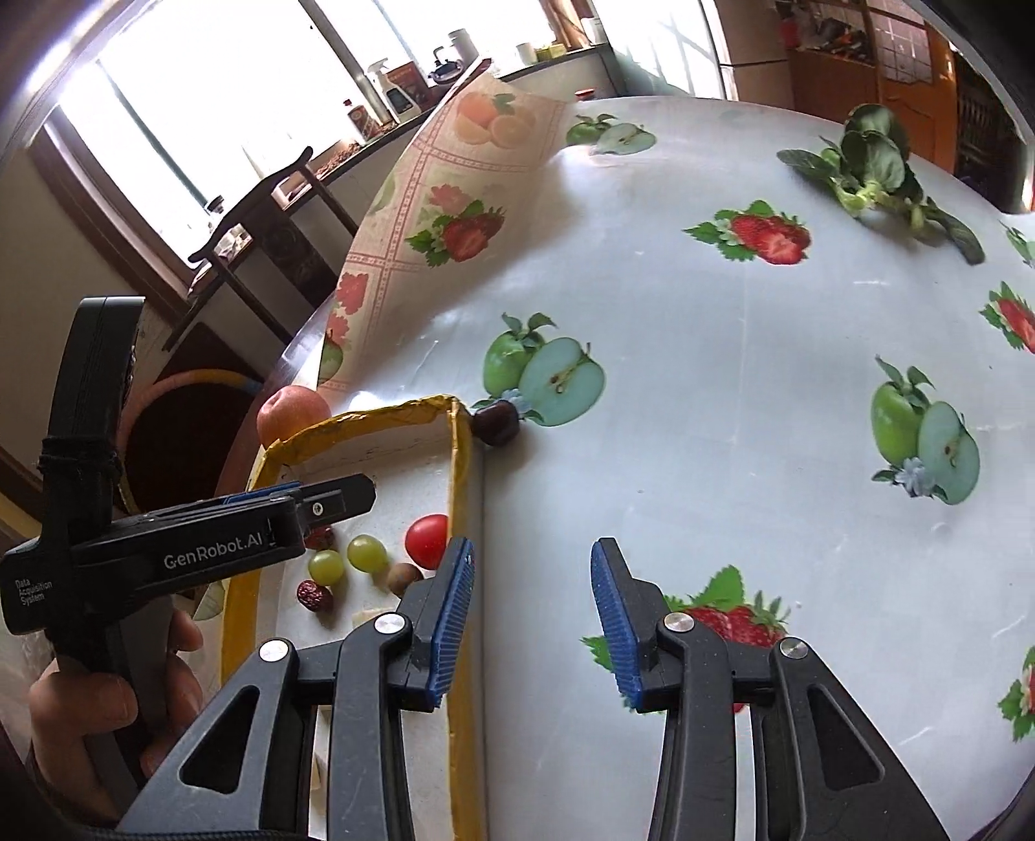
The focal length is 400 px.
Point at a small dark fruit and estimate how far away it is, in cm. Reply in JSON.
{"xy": [493, 424], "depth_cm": 23.8}
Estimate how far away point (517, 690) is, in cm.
17.4
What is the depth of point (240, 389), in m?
1.03
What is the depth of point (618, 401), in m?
0.23
